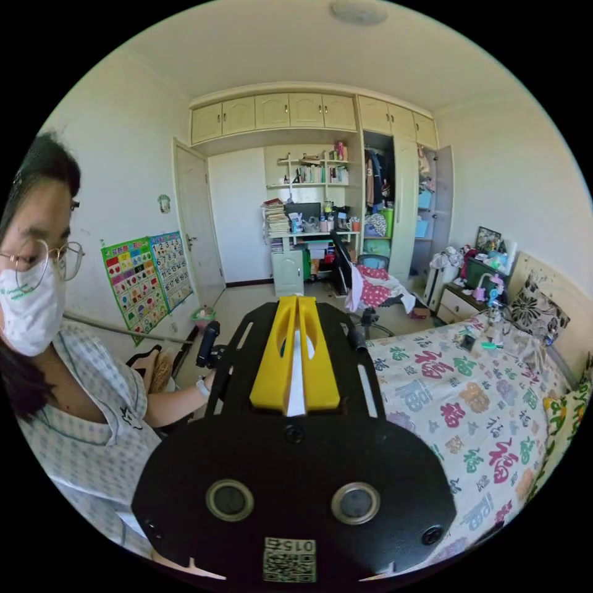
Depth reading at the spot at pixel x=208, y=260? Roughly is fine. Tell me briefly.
7 ft or so.

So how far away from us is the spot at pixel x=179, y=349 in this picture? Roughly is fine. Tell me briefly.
Its depth is about 4 ft.

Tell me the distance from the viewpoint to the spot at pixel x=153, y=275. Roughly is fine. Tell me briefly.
Depth: 3 ft.

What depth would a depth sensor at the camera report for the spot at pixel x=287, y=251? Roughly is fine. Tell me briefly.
Roughly 7 ft from the viewpoint.

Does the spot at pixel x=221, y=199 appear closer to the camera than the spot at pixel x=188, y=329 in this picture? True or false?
false

